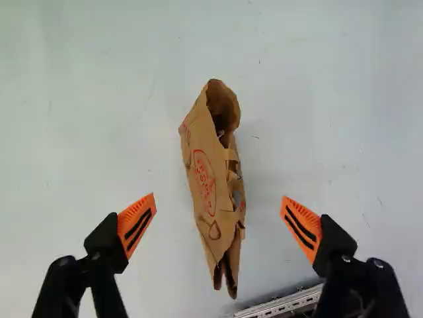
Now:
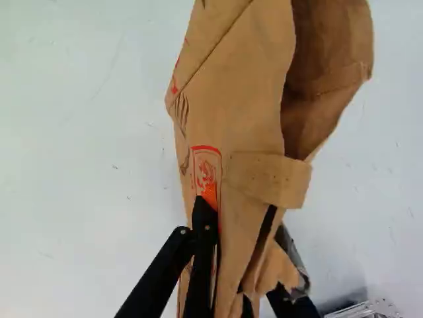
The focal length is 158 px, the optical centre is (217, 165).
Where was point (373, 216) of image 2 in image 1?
[347, 204]
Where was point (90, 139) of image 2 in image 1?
[132, 150]
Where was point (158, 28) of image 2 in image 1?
[180, 73]
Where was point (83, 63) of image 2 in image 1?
[128, 97]
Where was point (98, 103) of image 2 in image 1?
[138, 124]
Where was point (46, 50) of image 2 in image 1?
[100, 88]
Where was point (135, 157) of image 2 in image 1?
[164, 162]
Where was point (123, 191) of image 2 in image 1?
[154, 188]
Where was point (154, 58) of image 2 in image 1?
[177, 93]
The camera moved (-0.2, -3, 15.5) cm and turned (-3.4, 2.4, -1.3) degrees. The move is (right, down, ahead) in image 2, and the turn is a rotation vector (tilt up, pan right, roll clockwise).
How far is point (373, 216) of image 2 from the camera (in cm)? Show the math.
Match in image 1: (347, 204)
Lens distortion: too large to triangulate
Depth by eye ≈ 44.5 cm
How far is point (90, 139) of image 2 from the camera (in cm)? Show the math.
Match in image 1: (132, 150)
Lens distortion: small
Without the rotation = (132, 150) rotated by (3.4, -2.4, 1.3) degrees = (123, 138)
Shift in x = 123 − 90 = 33 px
Pixels from centre = 123 − 217 = -94 px
Depth = (focal length × move right − pixels from centre × move ahead) ÷ shift = (158 × (-0.2) − (-94) × 15.5) ÷ 33 = (-31.6 − (-1457)) ÷ 33 = 1425.4 ÷ 33 = 43.2 cm
